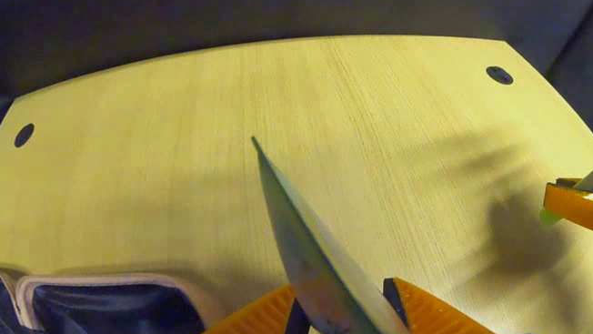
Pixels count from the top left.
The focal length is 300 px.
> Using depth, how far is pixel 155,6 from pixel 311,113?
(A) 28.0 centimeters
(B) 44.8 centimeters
(A) 28.0 centimeters
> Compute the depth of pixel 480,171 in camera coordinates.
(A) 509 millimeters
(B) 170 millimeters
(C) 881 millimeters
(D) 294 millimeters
(D) 294 millimeters
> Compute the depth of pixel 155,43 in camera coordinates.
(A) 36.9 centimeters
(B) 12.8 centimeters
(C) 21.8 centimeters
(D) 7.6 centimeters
(A) 36.9 centimeters
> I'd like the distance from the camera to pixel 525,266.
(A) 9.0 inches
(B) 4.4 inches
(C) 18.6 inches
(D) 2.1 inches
(A) 9.0 inches
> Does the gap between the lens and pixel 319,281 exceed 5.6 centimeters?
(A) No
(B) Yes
(B) Yes
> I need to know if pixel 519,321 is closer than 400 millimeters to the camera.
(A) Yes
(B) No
(A) Yes
